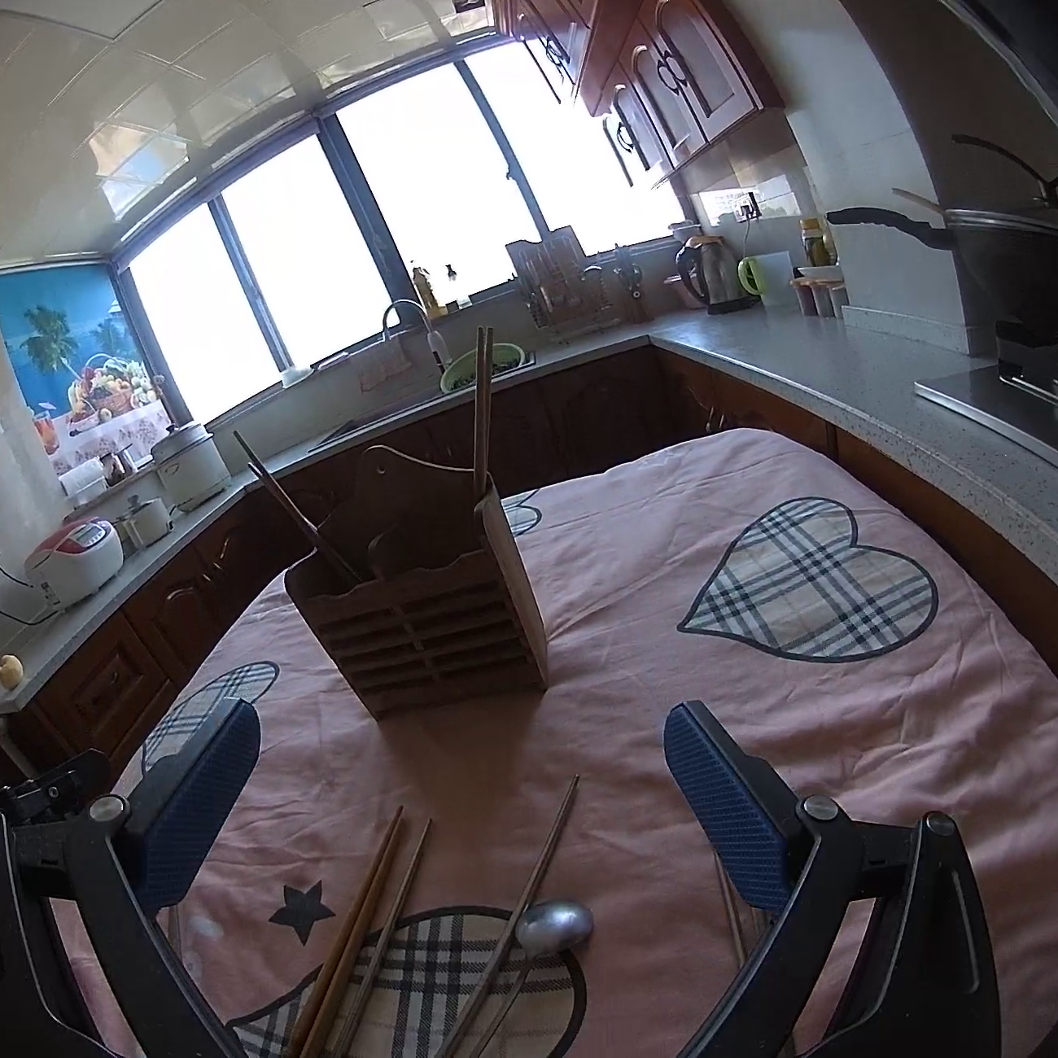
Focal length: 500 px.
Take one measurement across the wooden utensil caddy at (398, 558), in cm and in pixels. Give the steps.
Actual span ≈ 19.2 cm
Edges: (362, 456), (449, 702)
Span in the image = sqrt((449 - 362)^2 + (702 - 456)^2) = 261 px
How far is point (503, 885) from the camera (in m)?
0.221
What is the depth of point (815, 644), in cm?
26.0
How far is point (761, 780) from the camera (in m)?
0.073
